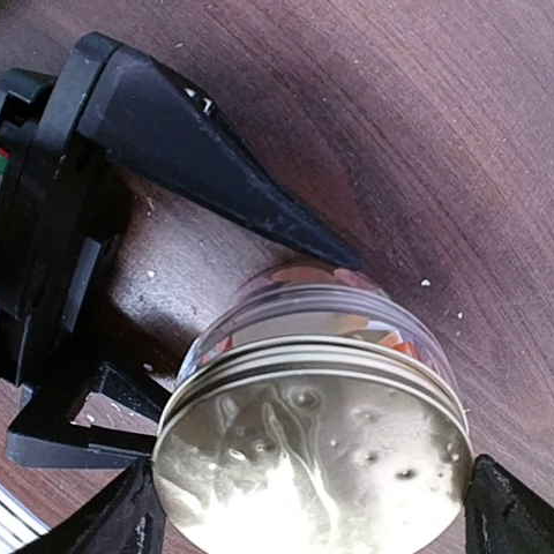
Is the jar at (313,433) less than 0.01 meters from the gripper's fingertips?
no

